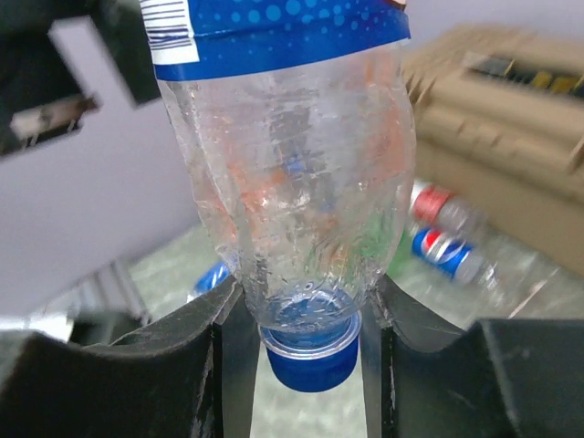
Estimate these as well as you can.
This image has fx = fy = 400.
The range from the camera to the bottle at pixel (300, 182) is 8.1 centimetres.
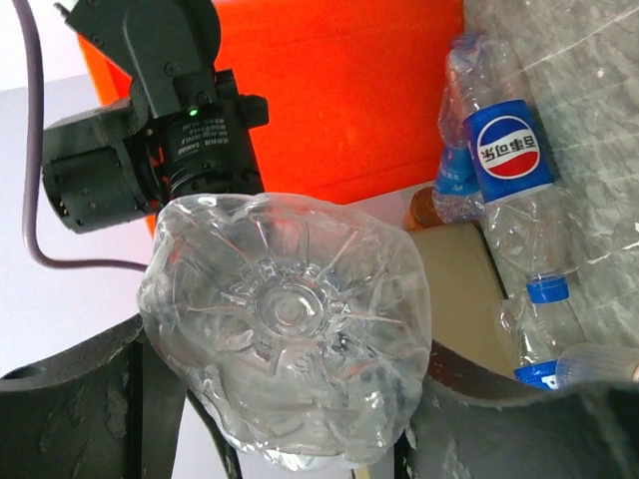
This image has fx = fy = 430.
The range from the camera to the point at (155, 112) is 21.8 centimetres.
